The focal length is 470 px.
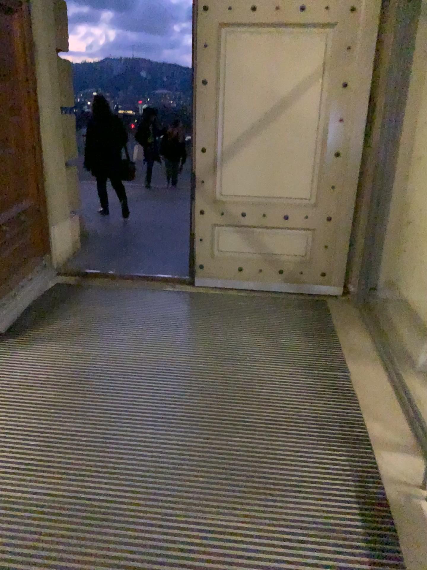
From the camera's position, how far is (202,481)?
2.12 m

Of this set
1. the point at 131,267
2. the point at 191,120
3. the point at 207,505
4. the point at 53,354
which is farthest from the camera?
the point at 131,267

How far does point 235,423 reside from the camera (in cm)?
253

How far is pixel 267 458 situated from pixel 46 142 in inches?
132

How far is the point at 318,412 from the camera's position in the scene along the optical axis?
104 inches

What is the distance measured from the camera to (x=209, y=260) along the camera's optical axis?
4.37m

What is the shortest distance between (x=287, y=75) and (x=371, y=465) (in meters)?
2.93

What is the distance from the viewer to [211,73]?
3859 millimetres

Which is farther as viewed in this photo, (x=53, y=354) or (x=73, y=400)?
(x=53, y=354)

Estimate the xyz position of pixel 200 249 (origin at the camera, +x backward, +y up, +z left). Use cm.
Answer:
(-435, 27, 11)

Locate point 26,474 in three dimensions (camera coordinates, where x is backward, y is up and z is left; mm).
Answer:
(-2127, -877, 835)

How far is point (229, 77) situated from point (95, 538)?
3.37 meters

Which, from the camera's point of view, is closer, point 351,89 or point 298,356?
point 298,356

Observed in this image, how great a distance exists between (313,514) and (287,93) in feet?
10.1

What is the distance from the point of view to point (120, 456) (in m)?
2.26

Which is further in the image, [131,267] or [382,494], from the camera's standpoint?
[131,267]

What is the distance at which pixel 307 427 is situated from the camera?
2.50 metres

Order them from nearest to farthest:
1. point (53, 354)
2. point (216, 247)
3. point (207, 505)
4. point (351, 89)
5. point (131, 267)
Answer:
point (207, 505)
point (53, 354)
point (351, 89)
point (216, 247)
point (131, 267)

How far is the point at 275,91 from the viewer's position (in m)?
3.82

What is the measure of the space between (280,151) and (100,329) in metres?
2.06

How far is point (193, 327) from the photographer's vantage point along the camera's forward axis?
11.9 feet

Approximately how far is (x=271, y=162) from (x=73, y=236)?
2242mm

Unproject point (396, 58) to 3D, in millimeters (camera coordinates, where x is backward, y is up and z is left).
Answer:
(-3580, 1667, -1385)
